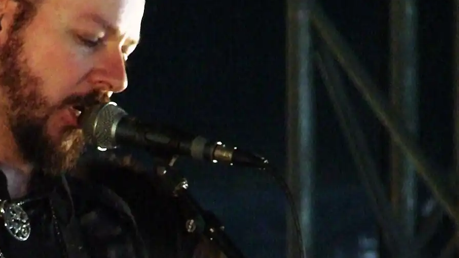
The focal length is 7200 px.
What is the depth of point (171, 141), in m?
7.18
